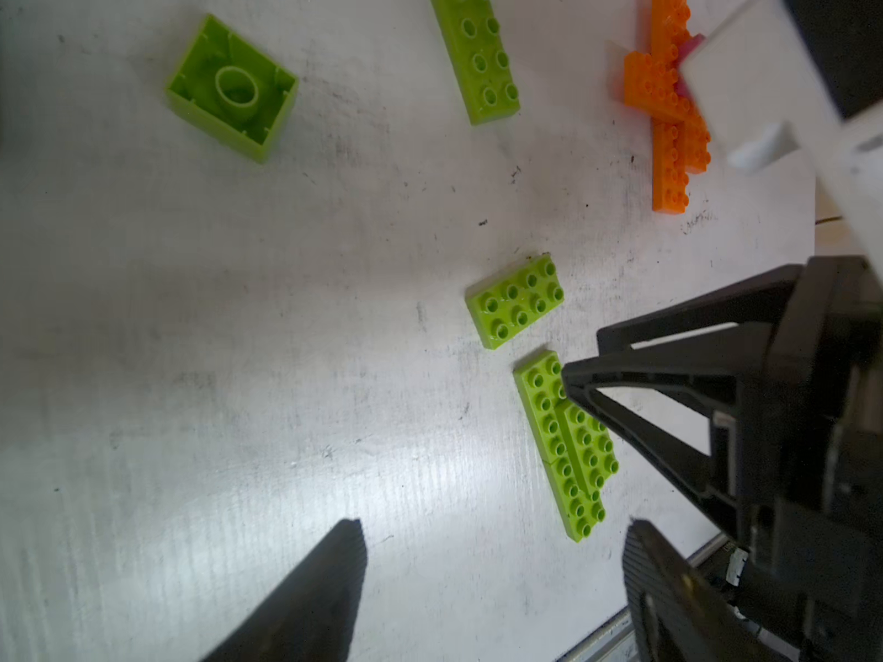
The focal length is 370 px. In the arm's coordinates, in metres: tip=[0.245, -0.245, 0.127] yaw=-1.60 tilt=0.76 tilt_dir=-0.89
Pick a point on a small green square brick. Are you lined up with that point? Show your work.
Small green square brick: at (233, 89)
Going straight down, the gripper lands at: (367, 437)
Error right in the image ≈ -0.054 m
Error up in the image ≈ 0.135 m
Image right, in the arm's axes = (cos(yaw), sin(yaw)) = (cos(-1.60), sin(-1.60)) = (-0.029, -1.000)
Image up, in the arm's axes = (-sin(yaw), cos(yaw)) = (1.000, -0.029)
Move = error right × image right + error up × image up = -0.054 × (-0.029, -1.000) + 0.135 × (1.000, -0.029) = (0.137, 0.050) m
Target = tip + move = (0.245, -0.245) + (0.137, 0.050) = (0.382, -0.195) m
Distance to move = √(0.137² + 0.050²) = 0.146 m
Lined up (within 0.02 m)? 0.146 ≥ 0.02, so no
